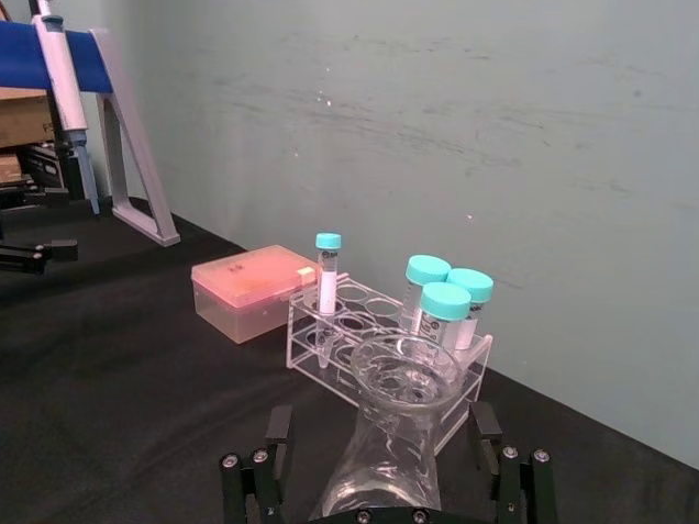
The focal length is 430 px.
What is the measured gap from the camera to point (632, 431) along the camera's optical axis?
0.62 metres

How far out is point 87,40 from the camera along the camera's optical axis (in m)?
0.52

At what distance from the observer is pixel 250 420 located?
0.34 metres

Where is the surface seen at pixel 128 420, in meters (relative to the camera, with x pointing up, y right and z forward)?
(-0.120, -0.168, 0.326)

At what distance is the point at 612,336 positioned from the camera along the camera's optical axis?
60.6cm

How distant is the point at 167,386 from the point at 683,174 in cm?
60.6

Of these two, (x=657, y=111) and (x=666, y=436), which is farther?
(x=666, y=436)

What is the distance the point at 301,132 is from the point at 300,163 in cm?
6.3

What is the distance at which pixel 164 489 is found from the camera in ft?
0.92

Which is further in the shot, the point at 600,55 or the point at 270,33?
the point at 270,33

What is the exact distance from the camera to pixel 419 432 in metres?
0.16

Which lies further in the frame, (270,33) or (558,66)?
(270,33)

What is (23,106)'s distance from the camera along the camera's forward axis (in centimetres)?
152.1

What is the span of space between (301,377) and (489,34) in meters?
0.53

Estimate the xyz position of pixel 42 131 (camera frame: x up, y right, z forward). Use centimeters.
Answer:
(48.1, -112.7, 157.3)

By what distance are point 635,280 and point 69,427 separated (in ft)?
2.12

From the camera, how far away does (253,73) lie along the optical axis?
925mm
